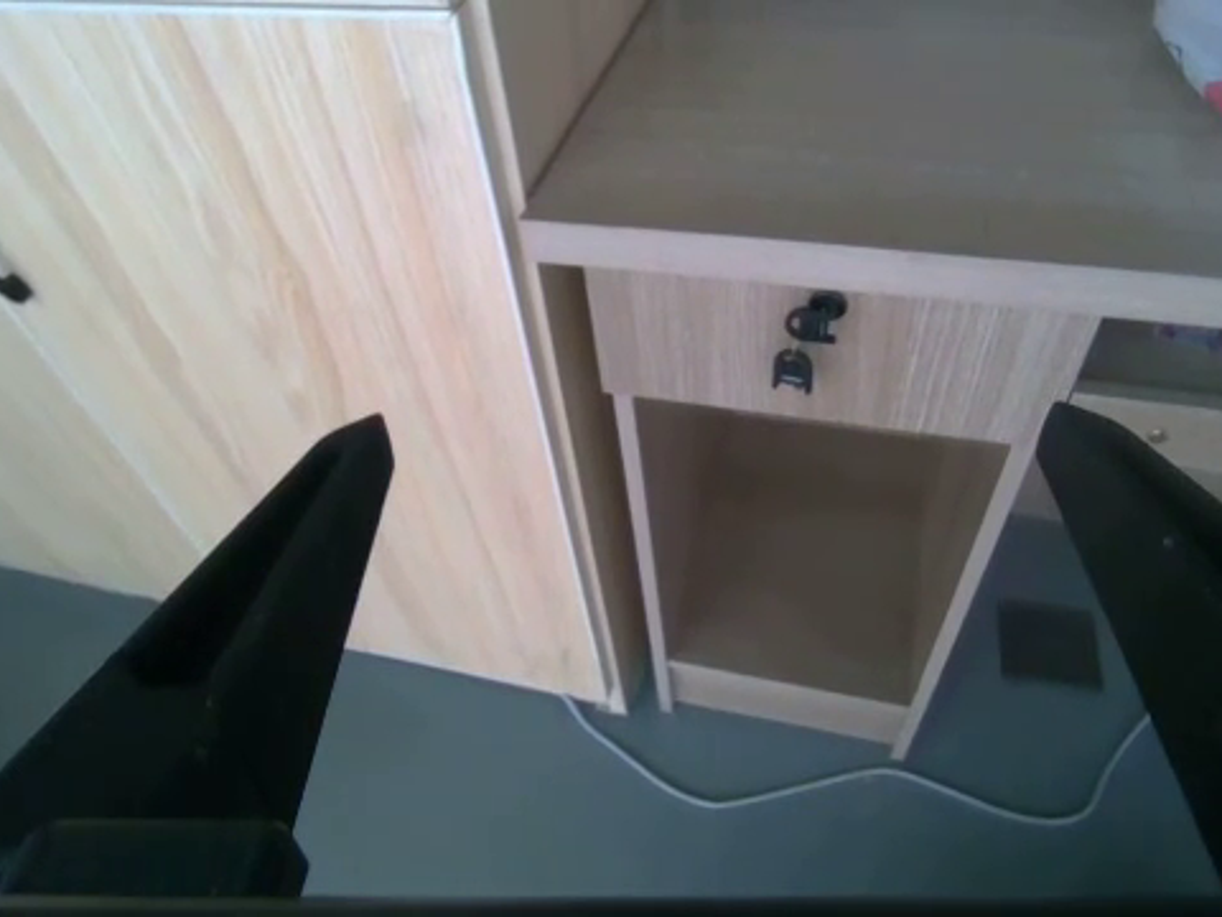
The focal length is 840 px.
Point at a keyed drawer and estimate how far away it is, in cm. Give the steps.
Position in the image: (935, 368)
Endpoints: (593, 331), (1072, 382)
Apparent size = sqrt((1072 - 593)^2 + (382 - 331)^2) = 482 px
Real size: about 27.6 cm
Distance from the camera = focal length * real size / apparent size = 840 * 27.6 / 482 = 48.1 cm
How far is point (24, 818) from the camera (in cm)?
7.0
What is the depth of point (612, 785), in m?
0.90
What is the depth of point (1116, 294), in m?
0.40
